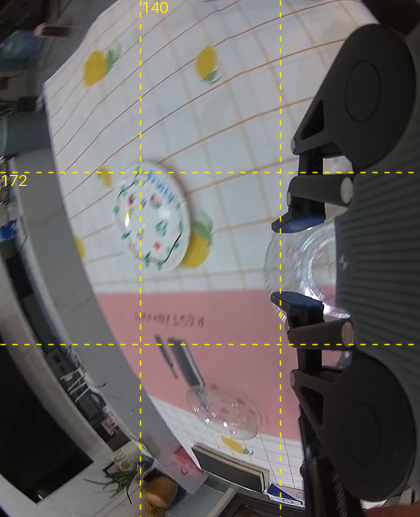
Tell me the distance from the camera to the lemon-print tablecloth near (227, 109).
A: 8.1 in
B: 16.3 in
A
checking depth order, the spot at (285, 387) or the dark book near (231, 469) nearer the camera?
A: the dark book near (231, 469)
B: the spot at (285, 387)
B
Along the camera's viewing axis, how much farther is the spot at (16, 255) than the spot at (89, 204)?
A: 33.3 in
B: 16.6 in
A
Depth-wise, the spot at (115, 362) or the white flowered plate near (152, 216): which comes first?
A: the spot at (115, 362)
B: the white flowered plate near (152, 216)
B
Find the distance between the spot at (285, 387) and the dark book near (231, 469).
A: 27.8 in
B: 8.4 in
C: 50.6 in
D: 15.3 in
D
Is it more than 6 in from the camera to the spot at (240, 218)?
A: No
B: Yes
B
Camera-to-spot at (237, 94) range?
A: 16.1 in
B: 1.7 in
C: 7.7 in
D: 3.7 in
C
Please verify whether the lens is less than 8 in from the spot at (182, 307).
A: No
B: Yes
A
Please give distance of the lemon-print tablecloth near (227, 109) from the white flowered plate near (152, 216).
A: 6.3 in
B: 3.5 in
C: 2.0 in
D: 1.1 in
A
